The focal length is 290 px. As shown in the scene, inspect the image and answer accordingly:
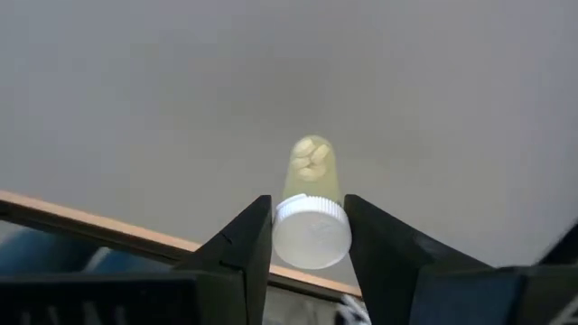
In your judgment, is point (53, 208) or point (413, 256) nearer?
point (413, 256)

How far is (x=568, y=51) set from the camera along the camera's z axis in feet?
0.45

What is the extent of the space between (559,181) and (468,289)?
0.18 m

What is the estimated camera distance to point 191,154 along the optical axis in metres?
0.18

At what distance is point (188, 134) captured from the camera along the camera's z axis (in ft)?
0.57

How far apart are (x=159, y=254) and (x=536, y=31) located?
258 mm

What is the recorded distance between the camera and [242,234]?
0.07 metres

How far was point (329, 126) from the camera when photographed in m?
0.16

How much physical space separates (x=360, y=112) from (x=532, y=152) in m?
0.10

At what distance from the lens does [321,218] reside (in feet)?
0.30

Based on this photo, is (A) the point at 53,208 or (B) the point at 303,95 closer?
(B) the point at 303,95

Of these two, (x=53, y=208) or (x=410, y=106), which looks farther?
(x=53, y=208)

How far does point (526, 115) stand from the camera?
0.497 ft

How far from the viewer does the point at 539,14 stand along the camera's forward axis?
13.0cm

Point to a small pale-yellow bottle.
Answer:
(311, 181)

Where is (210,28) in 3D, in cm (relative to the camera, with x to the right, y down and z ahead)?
(-3.7, -6.6, 14.4)

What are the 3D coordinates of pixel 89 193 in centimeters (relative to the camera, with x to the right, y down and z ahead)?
(-13.6, 2.2, 20.1)
